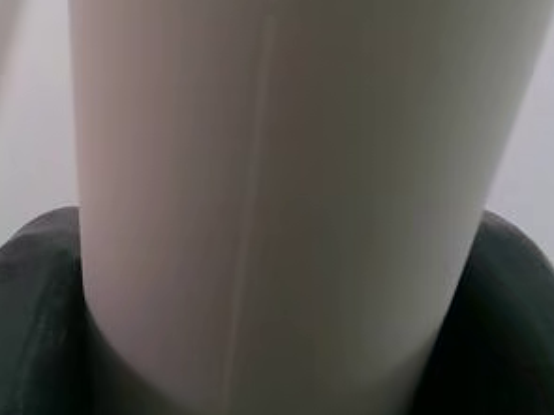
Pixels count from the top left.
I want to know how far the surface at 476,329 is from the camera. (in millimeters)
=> 69 millimeters
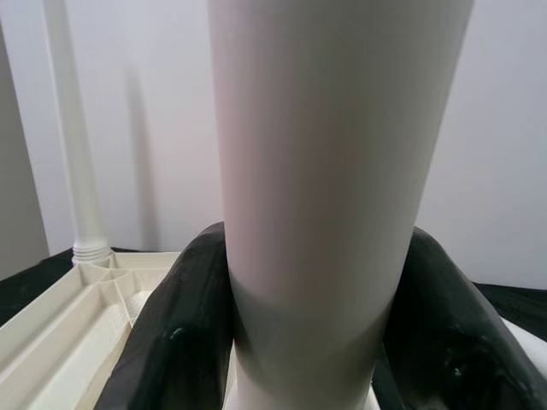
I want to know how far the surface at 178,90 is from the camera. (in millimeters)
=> 473 millimeters
